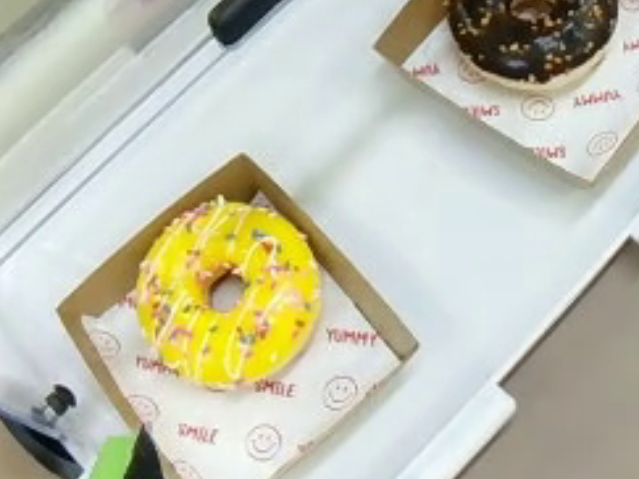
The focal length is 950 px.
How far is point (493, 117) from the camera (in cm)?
51.5
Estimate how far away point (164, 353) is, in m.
0.45
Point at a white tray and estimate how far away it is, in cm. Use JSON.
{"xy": [464, 232], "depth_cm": 48.8}
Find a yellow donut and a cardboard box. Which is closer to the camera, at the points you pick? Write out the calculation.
Yellow donut: at (219, 240), depth: about 46.8 cm
Cardboard box: at (424, 11), depth: about 53.0 cm
Compare the depths: 46.8 < 53.0
Answer: yellow donut
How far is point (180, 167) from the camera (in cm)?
52.8
